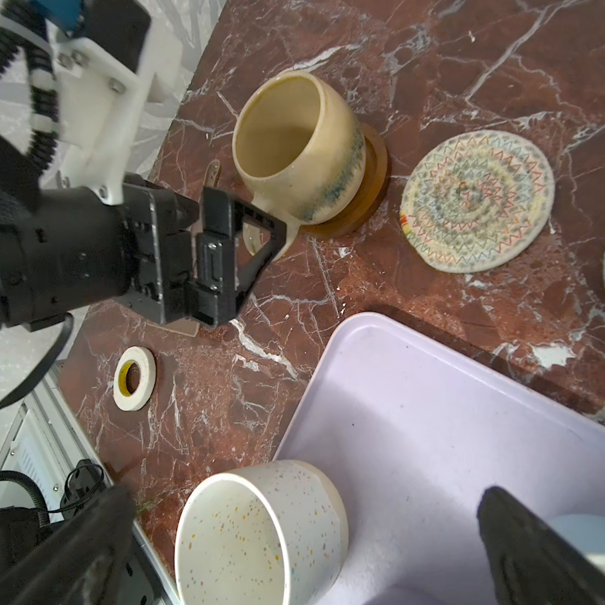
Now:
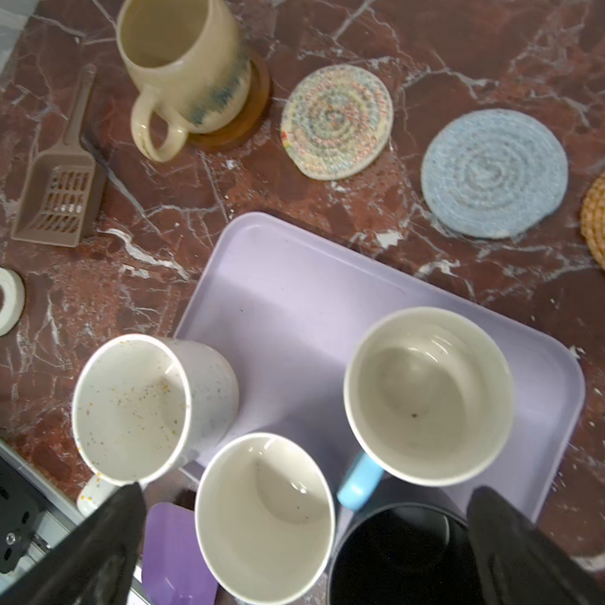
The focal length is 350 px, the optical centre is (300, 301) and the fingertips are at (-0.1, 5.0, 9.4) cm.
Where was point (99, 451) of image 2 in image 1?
[198, 594]
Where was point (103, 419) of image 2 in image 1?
[204, 552]
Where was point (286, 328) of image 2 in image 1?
[405, 457]
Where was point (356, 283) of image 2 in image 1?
[502, 414]
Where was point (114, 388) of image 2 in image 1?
[217, 514]
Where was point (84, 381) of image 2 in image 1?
[188, 511]
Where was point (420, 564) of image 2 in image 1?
out of view
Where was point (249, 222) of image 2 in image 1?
[363, 322]
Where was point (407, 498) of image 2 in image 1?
out of view
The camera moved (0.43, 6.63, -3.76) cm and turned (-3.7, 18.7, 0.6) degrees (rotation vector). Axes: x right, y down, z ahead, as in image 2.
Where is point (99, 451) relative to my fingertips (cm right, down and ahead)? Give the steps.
Same point in image 1: (198, 594)
Lens distortion: small
Without the rotation = (198, 594) rotated by (3.7, -18.7, -0.6) degrees = (70, 602)
Parallax in y = 602 − 451 = 151 px
Pixels from centre = 602 − 301 = 301 px
Depth = (focal length × move down − pixels from centre × move ahead) ÷ parallax = (350 × 6.63 − 301 × (-3.76)) ÷ 151 = (2320.5 − (-1131.76)) ÷ 151 = 3452.26 ÷ 151 = 22.9 cm
Right of the camera ≈ -13.2 cm
Down from the camera ≈ 9.1 cm
From the fingertips = (right, down, depth) − fingertips = (-13.2, 9.1, 22.9) − (-0.1, 5.0, 9.4) = (-13.1, 4.1, 13.5) cm
Between the fingers? no
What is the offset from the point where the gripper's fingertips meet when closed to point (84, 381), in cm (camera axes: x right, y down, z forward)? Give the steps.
Same point in image 1: (188, 511)
Lens distortion: small
Without the rotation = (188, 511) rotated by (3.7, -18.7, -0.6) degrees = (52, 517)
Parallax in y = 517 − 381 = 136 px
Pixels from centre = 517 − 301 = 216 px
Depth = (focal length × move down − pixels from centre × move ahead) ÷ parallax = (350 × 6.63 − 216 × (-3.76)) ÷ 136 = (2320.5 − (-812.16)) ÷ 136 = 3132.66 ÷ 136 = 23.0 cm
Right of the camera ≈ -14.2 cm
Down from the camera ≈ 4.9 cm
From the fingertips = (right, down, depth) − fingertips = (-14.2, 4.9, 23.0) − (-0.1, 5.0, 9.4) = (-14.1, -0.1, 13.6) cm
Between the fingers? no
